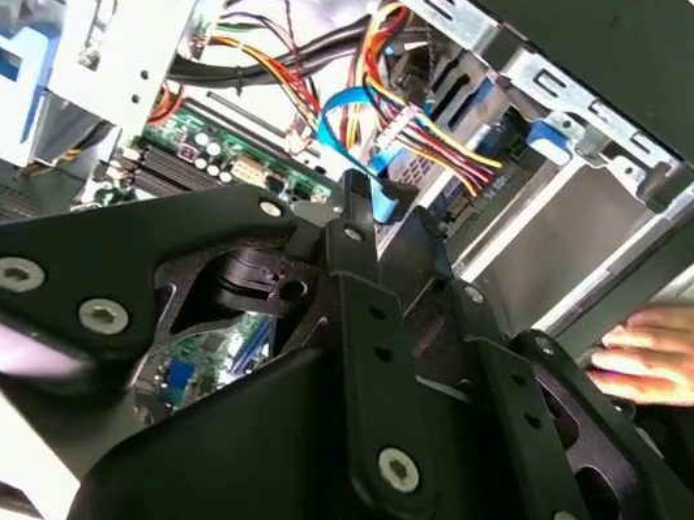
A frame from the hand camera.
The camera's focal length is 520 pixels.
Input: Tell me if the spot at pixel <26, 454> is nearer to the camera than 4cm. Answer yes or no.
Output: no
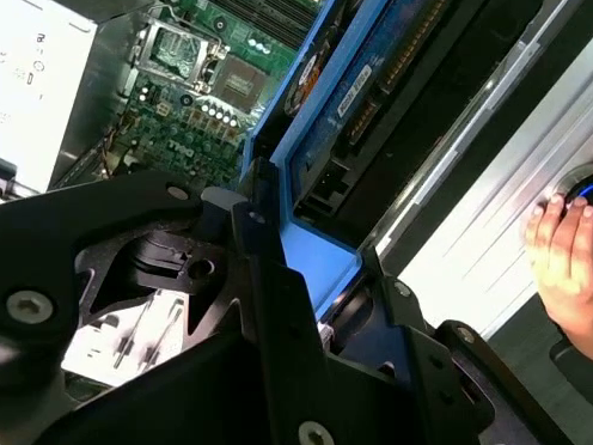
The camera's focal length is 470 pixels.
Input: Tell me if the spot at pixel <172, 245> is nearer to the camera than 7.7cm. Answer yes or no.
Output: no
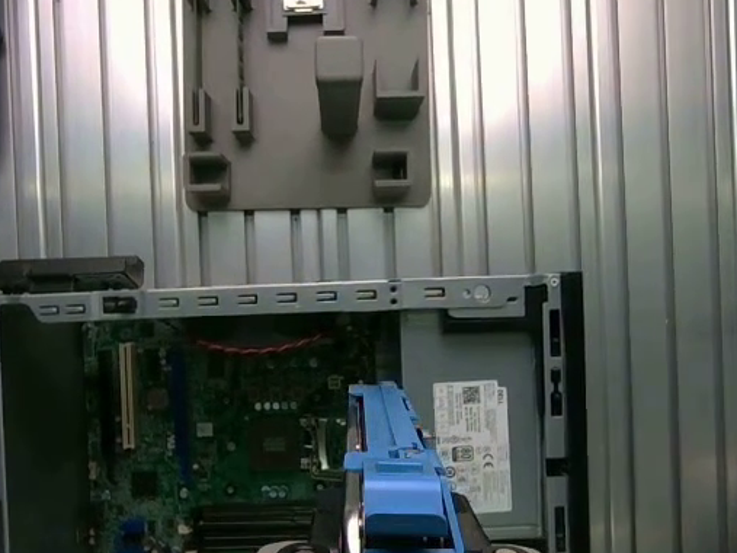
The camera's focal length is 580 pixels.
Input: Tell me if the spot at pixel <653, 331> is nearer to the camera than 23cm. Answer yes or no.
Output: no
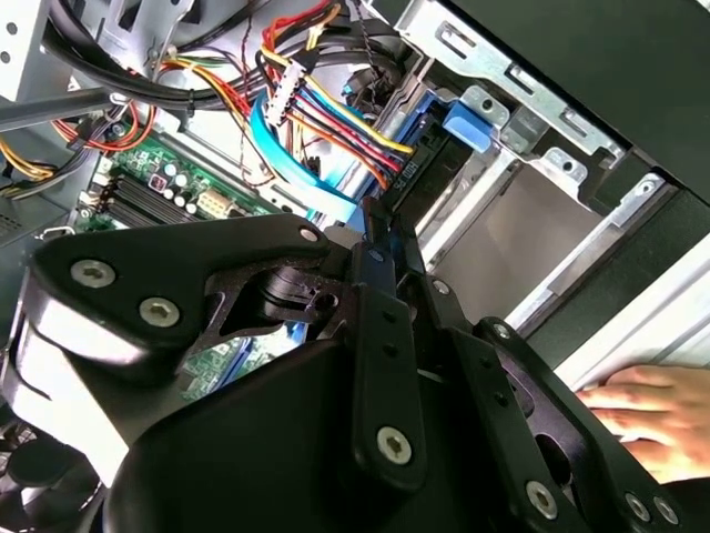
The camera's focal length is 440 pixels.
Input: Tell me if the spot at pixel <659, 166> is nearer to the camera than 30cm. Answer yes or no.
Output: yes
